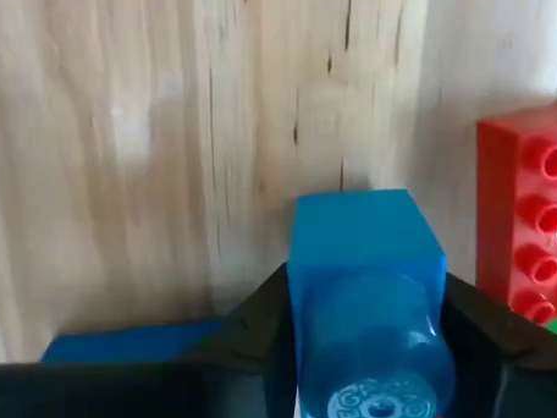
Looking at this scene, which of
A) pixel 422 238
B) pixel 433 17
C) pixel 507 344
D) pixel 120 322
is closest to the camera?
pixel 507 344

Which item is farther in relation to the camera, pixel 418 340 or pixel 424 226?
pixel 424 226

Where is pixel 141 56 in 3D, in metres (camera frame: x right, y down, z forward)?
(-0.032, -0.036, 0.100)

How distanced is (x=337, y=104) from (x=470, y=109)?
41mm

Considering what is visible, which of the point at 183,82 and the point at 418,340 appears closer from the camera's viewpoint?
the point at 418,340

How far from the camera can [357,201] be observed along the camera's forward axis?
104 millimetres

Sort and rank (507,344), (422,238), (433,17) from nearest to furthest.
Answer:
(507,344), (422,238), (433,17)

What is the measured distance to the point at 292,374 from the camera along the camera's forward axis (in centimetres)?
8.0

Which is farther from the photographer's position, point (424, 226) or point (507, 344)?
point (424, 226)

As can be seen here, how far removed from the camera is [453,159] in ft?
0.387

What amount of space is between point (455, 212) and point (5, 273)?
0.436ft

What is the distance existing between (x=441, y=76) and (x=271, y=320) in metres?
0.083

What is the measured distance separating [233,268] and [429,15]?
9.0 cm

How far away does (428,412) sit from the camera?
2.68 inches

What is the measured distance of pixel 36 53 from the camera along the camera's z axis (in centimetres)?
9.7

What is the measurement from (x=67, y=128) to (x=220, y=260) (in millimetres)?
53

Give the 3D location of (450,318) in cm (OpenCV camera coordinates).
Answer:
(3.4, 2.2, 7.6)

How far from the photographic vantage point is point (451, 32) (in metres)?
0.104

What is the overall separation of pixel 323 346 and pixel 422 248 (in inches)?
1.11

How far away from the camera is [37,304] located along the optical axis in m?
0.121

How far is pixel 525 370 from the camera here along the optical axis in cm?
5.1

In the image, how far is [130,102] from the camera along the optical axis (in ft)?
0.339

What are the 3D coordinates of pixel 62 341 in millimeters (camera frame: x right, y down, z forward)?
(-61, 38, 121)
